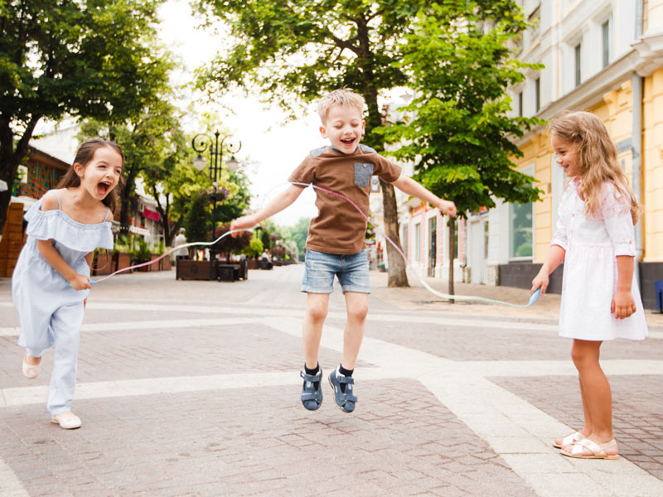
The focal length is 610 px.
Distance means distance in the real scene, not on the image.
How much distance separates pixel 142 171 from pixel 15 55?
18.6 m

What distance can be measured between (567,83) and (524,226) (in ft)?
15.6

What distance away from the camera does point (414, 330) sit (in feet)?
26.0

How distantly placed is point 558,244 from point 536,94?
57.7 ft

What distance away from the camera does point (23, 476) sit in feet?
8.01

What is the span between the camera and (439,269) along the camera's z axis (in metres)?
30.1

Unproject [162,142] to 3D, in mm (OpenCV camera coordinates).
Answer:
(-9835, -6159, 35626)

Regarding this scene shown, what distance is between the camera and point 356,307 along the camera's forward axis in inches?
136

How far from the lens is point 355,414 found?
139 inches

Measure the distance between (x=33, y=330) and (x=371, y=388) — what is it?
2.19m

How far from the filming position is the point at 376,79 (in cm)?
1821

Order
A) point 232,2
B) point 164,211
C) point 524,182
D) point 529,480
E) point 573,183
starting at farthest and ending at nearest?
point 164,211
point 232,2
point 524,182
point 573,183
point 529,480

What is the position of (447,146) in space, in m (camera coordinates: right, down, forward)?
(2.30, -2.04, 12.28)

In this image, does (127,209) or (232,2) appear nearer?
(232,2)

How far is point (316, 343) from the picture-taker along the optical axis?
11.5ft

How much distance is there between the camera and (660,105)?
12.0m

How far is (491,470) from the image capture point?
2.59 meters

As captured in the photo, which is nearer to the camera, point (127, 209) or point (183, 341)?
point (183, 341)

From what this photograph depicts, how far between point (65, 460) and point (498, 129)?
37.5 ft

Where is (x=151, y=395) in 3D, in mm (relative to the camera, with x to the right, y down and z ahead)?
(-1162, 949, 3939)

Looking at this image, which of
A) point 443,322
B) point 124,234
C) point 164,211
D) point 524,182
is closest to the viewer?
point 443,322

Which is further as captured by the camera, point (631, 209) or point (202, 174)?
point (202, 174)

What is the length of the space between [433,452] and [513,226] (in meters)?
18.7
